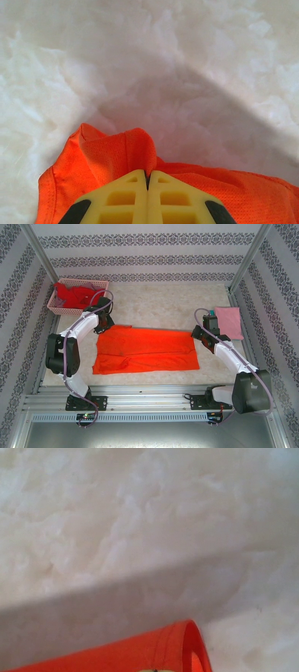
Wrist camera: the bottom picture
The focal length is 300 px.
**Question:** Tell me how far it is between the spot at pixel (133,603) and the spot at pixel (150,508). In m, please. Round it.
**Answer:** 0.07 metres

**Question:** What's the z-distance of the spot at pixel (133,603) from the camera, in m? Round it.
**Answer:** 0.21 metres

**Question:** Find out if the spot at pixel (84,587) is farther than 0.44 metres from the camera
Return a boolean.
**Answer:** False

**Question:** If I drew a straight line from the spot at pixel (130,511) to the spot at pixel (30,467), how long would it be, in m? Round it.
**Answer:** 0.12 metres

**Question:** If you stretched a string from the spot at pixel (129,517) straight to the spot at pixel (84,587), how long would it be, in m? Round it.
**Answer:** 0.06 metres

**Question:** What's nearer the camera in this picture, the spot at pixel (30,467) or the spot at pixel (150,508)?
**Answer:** The spot at pixel (150,508)

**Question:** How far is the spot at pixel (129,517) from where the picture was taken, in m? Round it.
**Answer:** 0.23 metres

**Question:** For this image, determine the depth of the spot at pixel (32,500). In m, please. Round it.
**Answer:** 0.27 metres

